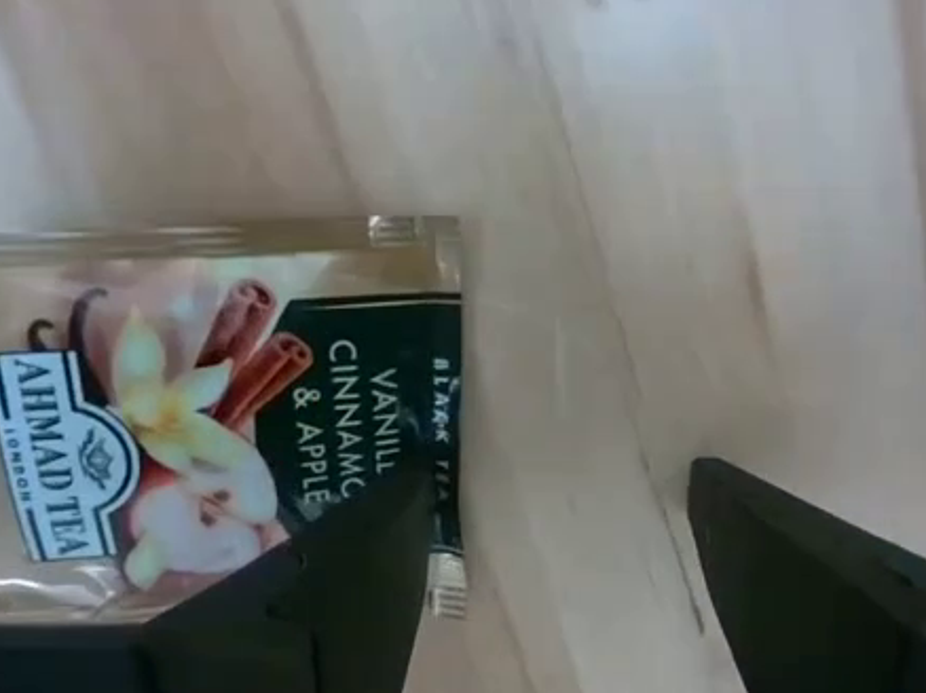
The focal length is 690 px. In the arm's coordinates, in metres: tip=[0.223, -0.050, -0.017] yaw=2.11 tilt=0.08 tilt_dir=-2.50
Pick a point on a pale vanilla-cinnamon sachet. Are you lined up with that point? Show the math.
Pale vanilla-cinnamon sachet: at (168, 455)
Where the gripper would land: (563, 476)
Offset right in the picture ≈ -0.058 m
Offset up in the picture ≈ 0.006 m
Picture right, in the arm's axes = (cos(yaw), sin(yaw)) = (cos(2.11), sin(2.11)) = (-0.513, 0.858)
Picture up, in the arm's axes = (-sin(yaw), cos(yaw)) = (-0.858, -0.513)
Move = offset right × picture right + offset up × picture up = -0.058 × (-0.513, 0.858) + 0.006 × (-0.858, -0.513) = (0.025, -0.053) m
New position = tip + move = (0.223, -0.050) + (0.025, -0.053) = (0.248, -0.103) m
Length of the move = √(0.025² + (-0.053)²) = 0.059 m
Lined up (within 0.02 m)? 0.059 ≥ 0.02, so no
